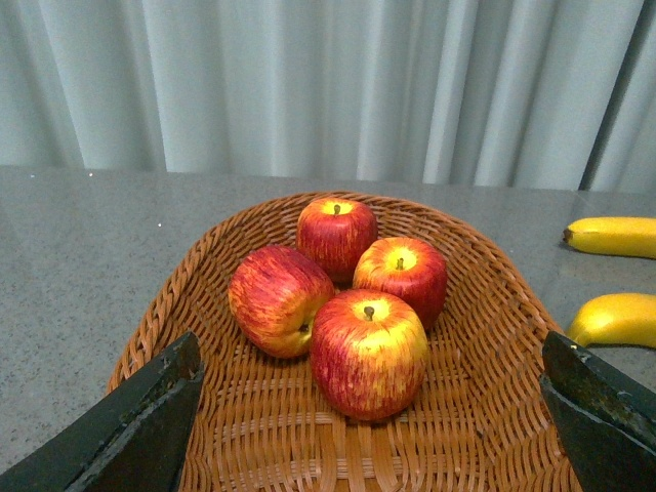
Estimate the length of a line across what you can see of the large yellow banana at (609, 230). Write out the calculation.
True size ≈ 4.1 cm
Edges: (609, 254), (610, 217)
Size in pixels = √((610 − 609)² + (254 − 217)²) = 37 px
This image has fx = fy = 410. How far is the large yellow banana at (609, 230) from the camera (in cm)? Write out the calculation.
Depth = focal length × true size ÷ size in pixels = 410 × 4.1 ÷ 37 = 45.4 cm
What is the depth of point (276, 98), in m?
0.581
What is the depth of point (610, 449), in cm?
7.5
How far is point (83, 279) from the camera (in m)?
0.387
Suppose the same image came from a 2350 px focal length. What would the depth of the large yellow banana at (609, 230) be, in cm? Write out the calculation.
Depth = focal length × true size ÷ size in pixels = 2350 × 4.1 ÷ 37 = 260.4 cm
